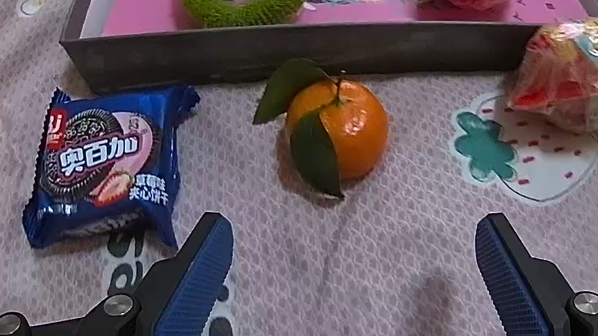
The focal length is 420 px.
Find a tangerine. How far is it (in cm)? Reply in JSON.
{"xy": [351, 113], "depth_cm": 14.9}
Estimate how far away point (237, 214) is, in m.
0.148
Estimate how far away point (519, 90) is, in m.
0.167
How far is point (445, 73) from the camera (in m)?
0.196
